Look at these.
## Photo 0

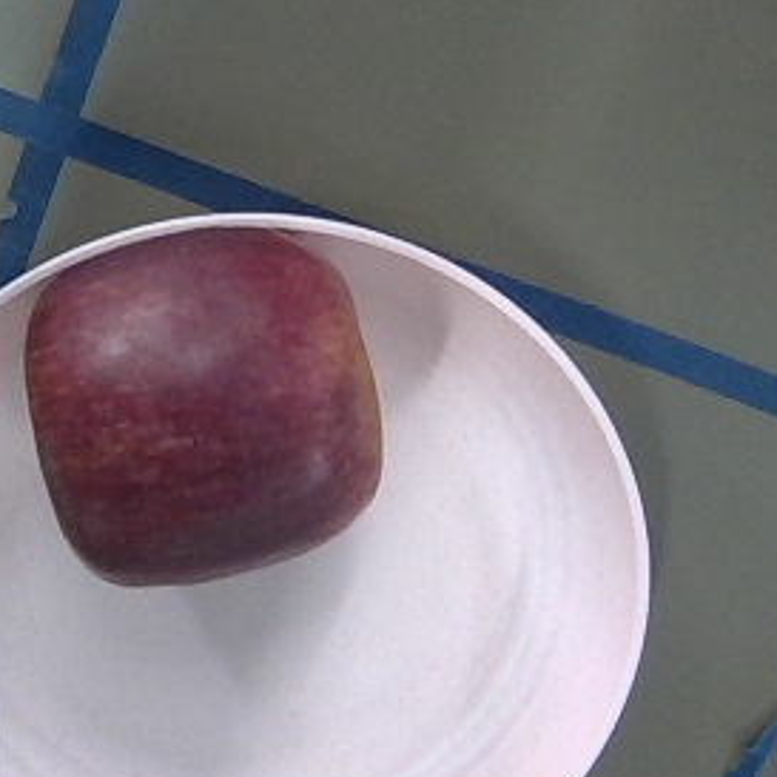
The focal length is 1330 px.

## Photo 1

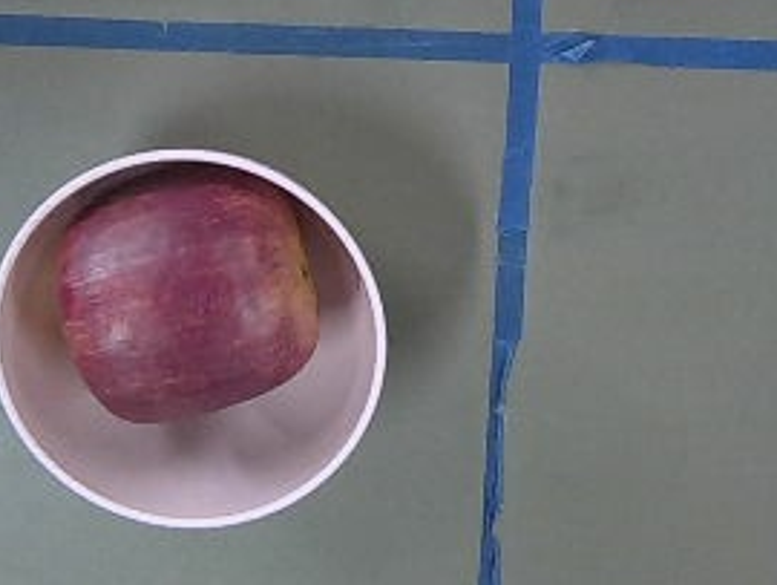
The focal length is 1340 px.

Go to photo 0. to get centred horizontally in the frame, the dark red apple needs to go right.
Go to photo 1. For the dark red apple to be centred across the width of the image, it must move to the right.
